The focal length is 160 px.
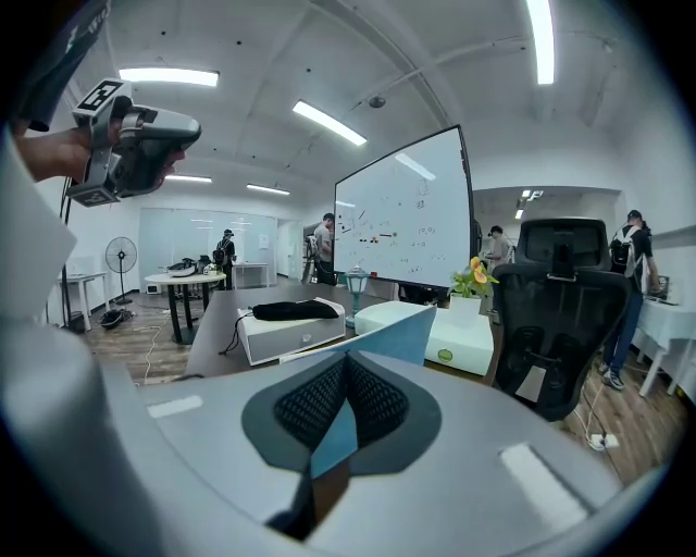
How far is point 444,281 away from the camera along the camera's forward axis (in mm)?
773

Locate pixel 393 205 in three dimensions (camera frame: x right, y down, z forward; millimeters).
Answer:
(294, -443, 1007)

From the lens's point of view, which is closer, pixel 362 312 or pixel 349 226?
pixel 362 312

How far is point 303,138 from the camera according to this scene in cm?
306.6

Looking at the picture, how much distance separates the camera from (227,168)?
3.770 meters

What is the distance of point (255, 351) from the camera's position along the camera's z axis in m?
0.275

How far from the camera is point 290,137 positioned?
117.55 inches

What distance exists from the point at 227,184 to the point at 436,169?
6.026 metres

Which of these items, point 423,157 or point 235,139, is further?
point 235,139

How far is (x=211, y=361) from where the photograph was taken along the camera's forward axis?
25.6 cm

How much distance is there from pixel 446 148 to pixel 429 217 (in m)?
0.402

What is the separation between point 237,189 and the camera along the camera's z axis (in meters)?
4.475

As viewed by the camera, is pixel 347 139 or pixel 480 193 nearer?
pixel 480 193

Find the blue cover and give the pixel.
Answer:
(399, 335)

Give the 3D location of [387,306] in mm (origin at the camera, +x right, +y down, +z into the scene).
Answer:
(125, 105, 506)

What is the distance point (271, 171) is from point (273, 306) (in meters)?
5.514

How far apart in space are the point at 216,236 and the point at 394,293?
17.436 ft

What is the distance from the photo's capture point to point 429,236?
0.830 metres
